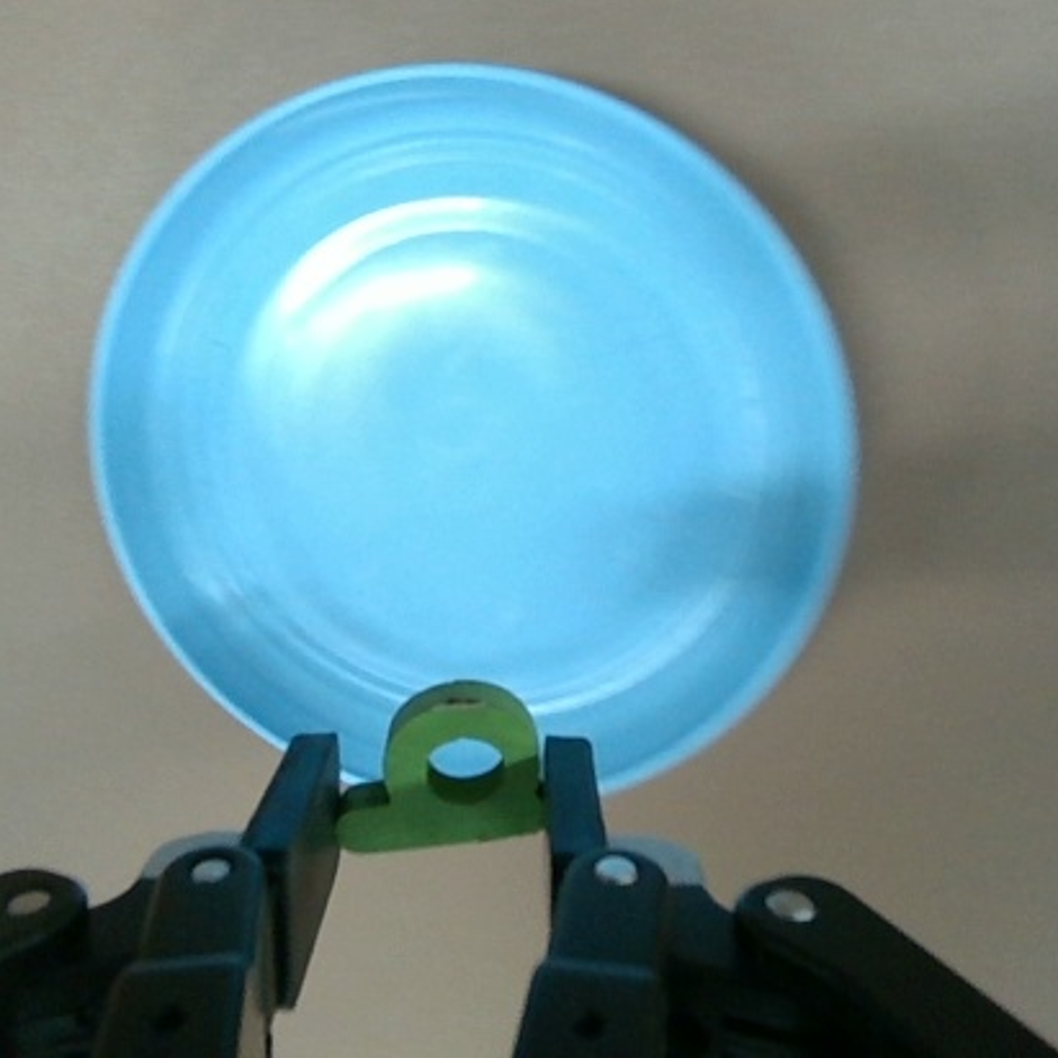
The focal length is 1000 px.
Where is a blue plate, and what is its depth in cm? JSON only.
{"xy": [472, 389], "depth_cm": 27.5}
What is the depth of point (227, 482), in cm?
29.0
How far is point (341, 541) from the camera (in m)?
0.292
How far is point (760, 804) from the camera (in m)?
0.298
